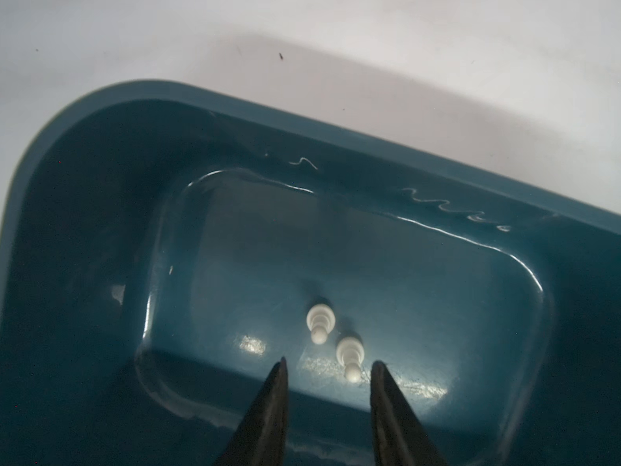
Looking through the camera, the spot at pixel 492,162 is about 0.14 m away.
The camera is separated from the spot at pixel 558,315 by 0.13 m.
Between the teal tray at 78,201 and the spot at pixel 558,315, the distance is 0.23 m.
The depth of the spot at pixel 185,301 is 0.16 m.
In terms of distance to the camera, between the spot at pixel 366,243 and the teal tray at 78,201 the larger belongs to the spot at pixel 366,243.
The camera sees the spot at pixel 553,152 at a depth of 0.13 m.
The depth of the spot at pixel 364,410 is 0.16 m.
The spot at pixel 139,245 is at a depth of 0.14 m.
